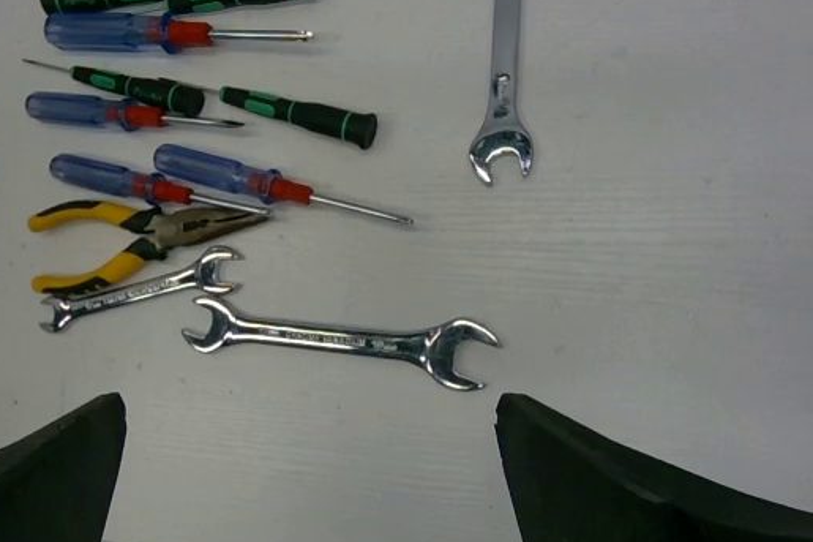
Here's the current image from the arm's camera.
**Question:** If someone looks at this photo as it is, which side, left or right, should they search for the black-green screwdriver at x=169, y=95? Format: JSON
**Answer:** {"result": "left"}

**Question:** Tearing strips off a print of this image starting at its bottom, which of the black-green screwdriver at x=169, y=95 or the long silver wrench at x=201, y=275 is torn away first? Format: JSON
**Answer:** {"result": "the long silver wrench"}

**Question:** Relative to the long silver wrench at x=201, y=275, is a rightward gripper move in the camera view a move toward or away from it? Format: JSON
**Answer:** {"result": "away from"}

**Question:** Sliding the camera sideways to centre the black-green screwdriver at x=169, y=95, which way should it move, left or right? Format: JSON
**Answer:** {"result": "left"}

